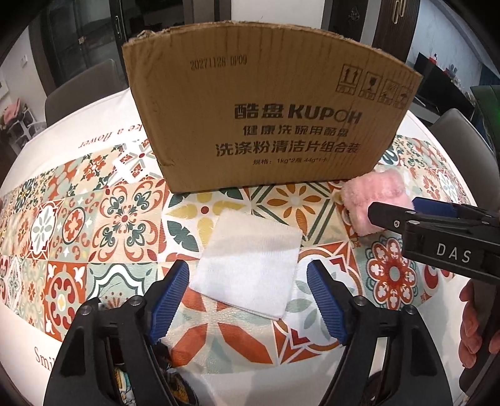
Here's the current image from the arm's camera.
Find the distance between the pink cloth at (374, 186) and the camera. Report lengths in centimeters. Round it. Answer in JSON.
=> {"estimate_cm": 14}
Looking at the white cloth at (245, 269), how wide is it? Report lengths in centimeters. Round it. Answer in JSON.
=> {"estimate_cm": 8}
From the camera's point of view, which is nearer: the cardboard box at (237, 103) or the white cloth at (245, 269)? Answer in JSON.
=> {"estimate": "cardboard box"}
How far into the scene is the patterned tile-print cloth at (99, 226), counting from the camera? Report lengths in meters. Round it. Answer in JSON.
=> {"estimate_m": 0.17}
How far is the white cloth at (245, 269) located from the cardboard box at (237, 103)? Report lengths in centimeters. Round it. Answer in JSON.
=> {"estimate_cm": 12}
